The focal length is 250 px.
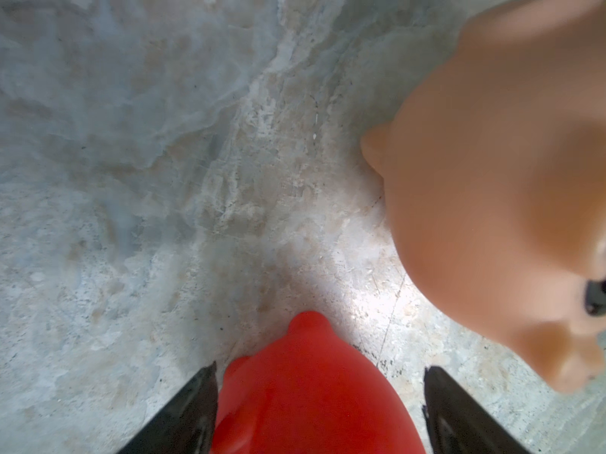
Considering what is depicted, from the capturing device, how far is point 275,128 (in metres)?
0.143

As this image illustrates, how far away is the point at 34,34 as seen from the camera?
0.401 feet

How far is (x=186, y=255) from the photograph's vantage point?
151 millimetres

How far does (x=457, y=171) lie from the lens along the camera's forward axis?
3.25 inches

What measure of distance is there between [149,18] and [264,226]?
10.7 cm

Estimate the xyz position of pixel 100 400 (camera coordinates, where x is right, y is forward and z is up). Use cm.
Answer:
(-12.4, 16.3, -10.1)

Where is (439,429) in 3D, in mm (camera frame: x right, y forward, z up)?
(45, 79, -63)

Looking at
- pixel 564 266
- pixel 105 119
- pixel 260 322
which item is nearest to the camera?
pixel 564 266

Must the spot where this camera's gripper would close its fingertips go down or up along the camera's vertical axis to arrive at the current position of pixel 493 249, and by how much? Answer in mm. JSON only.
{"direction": "up", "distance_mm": 46}

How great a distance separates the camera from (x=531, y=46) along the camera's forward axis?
0.230 ft

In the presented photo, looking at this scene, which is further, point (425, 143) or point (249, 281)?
point (249, 281)

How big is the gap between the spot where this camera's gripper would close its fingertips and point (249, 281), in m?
0.079

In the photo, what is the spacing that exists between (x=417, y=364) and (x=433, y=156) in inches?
6.58

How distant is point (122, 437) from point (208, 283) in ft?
0.377

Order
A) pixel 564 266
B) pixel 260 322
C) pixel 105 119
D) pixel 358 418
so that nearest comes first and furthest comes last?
pixel 564 266 → pixel 358 418 → pixel 105 119 → pixel 260 322

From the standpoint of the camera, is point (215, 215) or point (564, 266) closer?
point (564, 266)

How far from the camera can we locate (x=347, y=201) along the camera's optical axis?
0.157m

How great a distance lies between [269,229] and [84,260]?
0.325 feet

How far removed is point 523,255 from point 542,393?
0.858 feet

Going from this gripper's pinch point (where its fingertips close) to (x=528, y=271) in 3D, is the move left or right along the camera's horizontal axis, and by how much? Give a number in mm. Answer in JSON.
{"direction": "right", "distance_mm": 61}

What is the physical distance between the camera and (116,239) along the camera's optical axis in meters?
0.144

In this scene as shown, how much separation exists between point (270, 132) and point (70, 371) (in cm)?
17.5

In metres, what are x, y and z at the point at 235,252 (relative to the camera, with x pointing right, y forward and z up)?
(-0.040, 0.154, -0.014)

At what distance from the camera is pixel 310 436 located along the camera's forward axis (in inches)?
3.22

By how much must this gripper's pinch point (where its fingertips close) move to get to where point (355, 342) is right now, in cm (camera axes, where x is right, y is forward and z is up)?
(3.2, 8.6, -2.6)

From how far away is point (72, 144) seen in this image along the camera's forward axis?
133 millimetres

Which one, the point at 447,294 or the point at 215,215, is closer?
the point at 447,294
